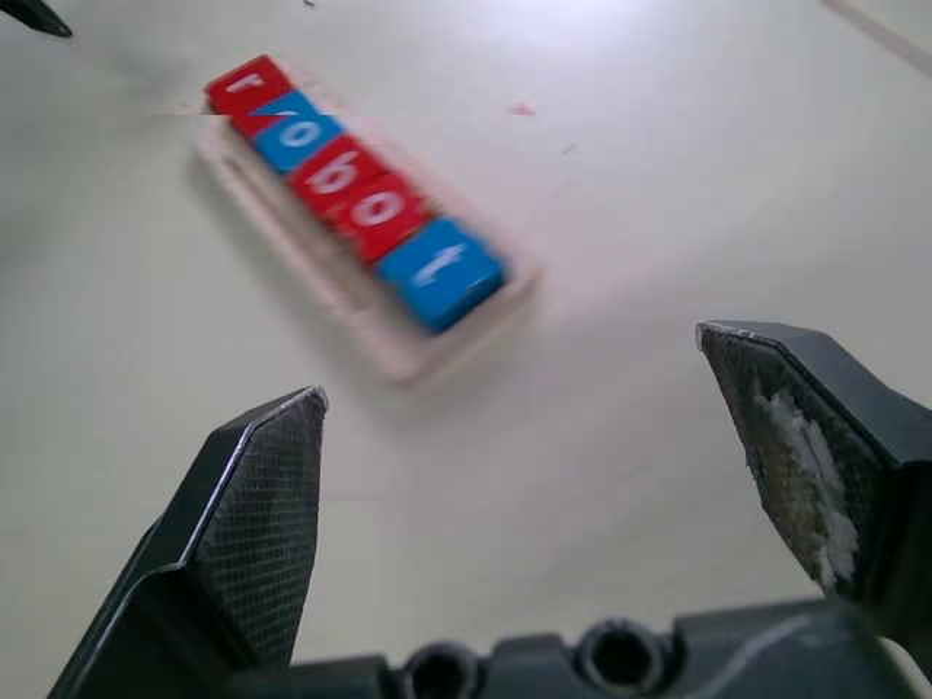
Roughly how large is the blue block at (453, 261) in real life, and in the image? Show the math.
Physical span ≈ 3.0 cm
Endpoints: (407, 303), (480, 238)
Span in the image = √((480 - 407)² + (303 - 238)²) = 98 px
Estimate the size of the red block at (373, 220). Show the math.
Physical span ≈ 2.7 cm
Endpoints: (348, 241), (411, 190)
Span in the image = √((411 - 348)² + (241 - 190)²) = 81 px
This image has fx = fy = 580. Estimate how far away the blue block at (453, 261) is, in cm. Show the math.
Distance from the camera = focal length · physical span / span in the image = 580 · 3.0 / 98 = 17.8 cm
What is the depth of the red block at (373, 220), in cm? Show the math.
Distance from the camera = focal length · physical span / span in the image = 580 · 2.7 / 81 = 19.3 cm
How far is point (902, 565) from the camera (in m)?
0.060
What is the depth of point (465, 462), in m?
0.160
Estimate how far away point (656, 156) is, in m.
0.196
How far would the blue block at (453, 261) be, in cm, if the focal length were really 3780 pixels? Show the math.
Distance from the camera = focal length · physical span / span in the image = 3780 · 3.0 / 98 = 115.7 cm
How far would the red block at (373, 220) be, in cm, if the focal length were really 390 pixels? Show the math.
Distance from the camera = focal length · physical span / span in the image = 390 · 2.7 / 81 = 13.0 cm
